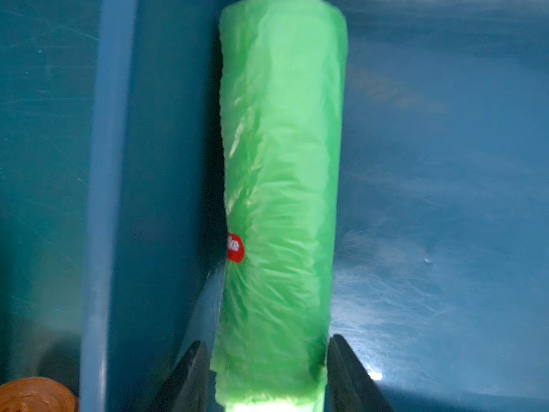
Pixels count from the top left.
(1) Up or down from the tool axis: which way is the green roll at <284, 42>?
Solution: Up.
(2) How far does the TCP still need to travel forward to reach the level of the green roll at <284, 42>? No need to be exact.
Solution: About 2 cm.
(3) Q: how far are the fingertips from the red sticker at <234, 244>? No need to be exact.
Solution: About 4 cm.
